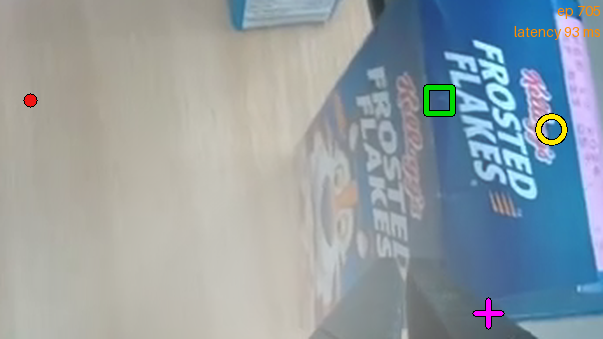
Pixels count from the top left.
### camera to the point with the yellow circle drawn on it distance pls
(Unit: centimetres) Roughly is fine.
11cm

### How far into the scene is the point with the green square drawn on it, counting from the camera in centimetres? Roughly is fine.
11cm

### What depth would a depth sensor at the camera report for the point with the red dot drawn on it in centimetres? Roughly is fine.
22cm

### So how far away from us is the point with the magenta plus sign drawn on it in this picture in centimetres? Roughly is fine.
8cm

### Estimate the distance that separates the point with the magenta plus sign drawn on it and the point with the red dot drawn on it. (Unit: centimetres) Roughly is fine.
19cm

